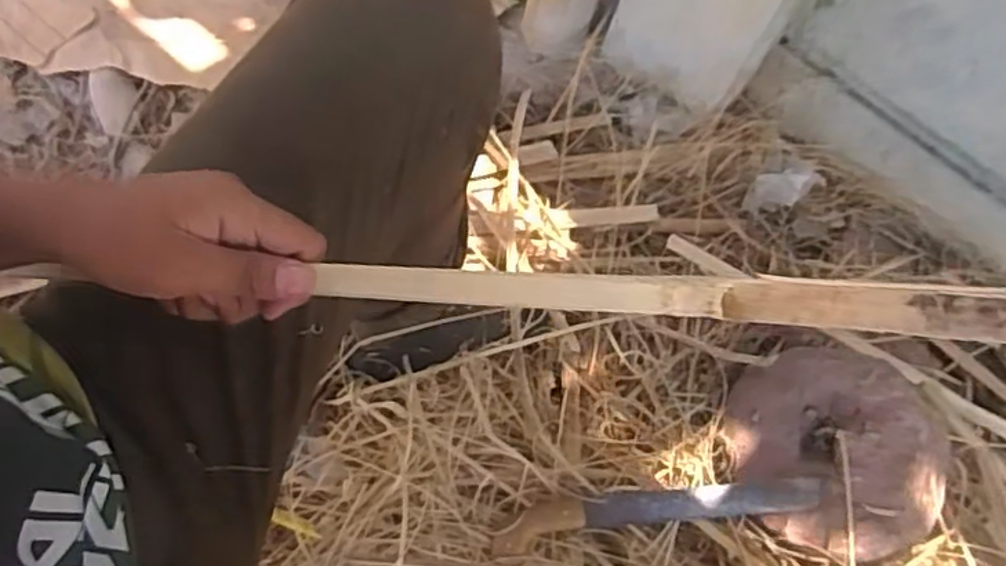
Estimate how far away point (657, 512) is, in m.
0.751
